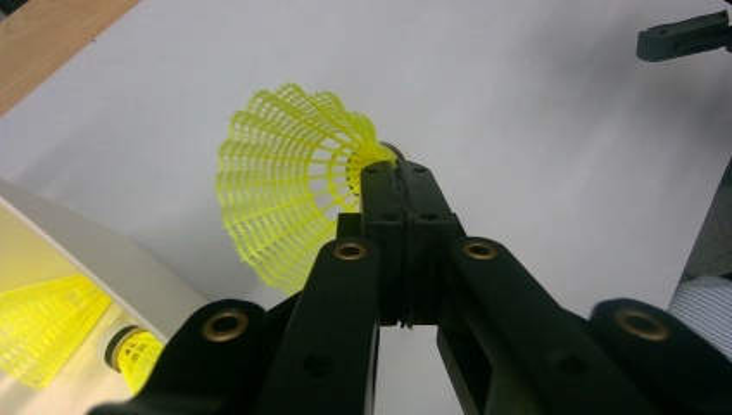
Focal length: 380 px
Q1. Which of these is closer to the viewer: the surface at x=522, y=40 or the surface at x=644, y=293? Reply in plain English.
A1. The surface at x=644, y=293.

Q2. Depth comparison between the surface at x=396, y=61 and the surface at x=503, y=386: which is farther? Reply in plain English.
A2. That's the surface at x=396, y=61.

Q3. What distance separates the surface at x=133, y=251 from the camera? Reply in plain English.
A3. Estimated at 0.226 m.

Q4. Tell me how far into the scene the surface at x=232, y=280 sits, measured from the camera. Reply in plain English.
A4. Estimated at 0.266 m.

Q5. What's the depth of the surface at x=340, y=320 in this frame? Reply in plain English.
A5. Roughly 0.061 m from the viewpoint.

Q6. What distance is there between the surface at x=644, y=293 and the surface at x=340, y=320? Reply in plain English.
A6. It comes to 0.311 m.

